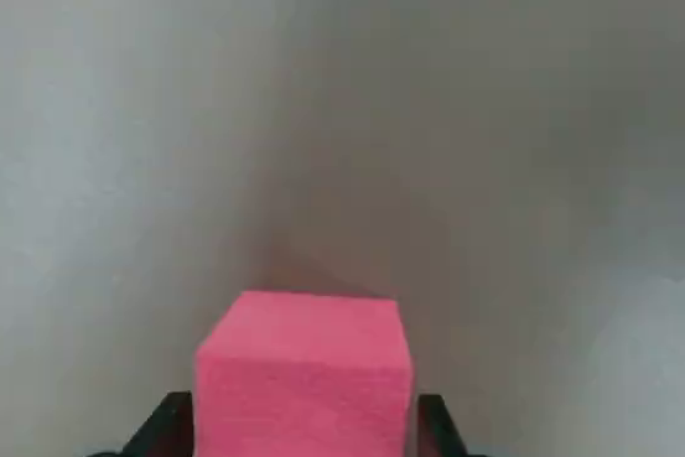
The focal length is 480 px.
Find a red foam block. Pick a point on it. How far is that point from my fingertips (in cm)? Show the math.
Where the fingertips would meet: at (307, 409), depth ≈ 15.6 cm
Red foam block: at (304, 377), depth ≈ 11.9 cm
Forward = object depth − fingertip depth = 11.9 − 15.6 = -3.7 cm
Right of the fingertips ≈ 0.1 cm
Down from the fingertips ≈ -2.0 cm
Total distance = √(forward² + right² + down²) = √((-3.7)² + 0.1² + (-2.0)²) = 4.2 cm
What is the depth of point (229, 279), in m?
0.184
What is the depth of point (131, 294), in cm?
18.7
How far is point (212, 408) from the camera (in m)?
0.124
